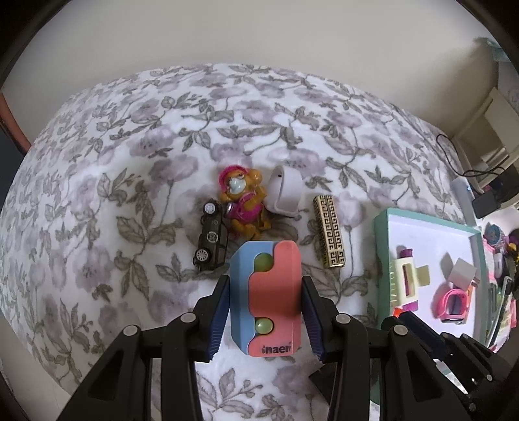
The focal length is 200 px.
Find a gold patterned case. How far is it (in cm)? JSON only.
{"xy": [331, 236], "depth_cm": 19.6}
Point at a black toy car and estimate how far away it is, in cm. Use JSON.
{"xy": [212, 240], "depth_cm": 17.0}
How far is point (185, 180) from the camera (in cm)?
22.2
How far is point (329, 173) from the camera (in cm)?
24.1
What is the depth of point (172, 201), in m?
0.210
